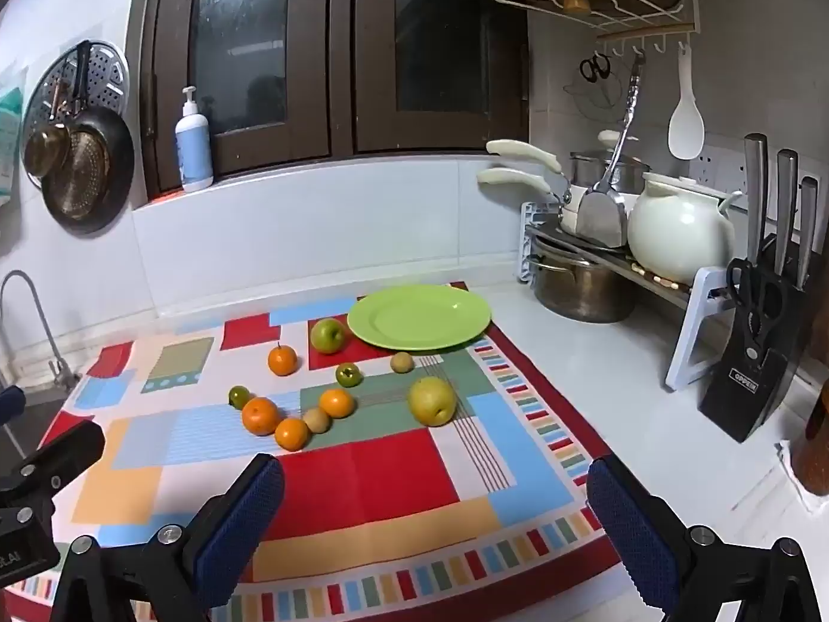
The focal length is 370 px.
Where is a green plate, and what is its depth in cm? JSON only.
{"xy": [429, 316], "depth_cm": 58.5}
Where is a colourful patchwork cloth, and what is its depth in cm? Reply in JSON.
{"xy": [405, 535], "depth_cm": 26.5}
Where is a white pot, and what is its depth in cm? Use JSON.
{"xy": [680, 228], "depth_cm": 34.8}
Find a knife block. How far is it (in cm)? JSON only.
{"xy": [744, 392], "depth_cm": 31.0}
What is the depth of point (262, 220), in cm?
53.8
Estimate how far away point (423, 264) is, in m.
0.670
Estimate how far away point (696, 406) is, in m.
0.383
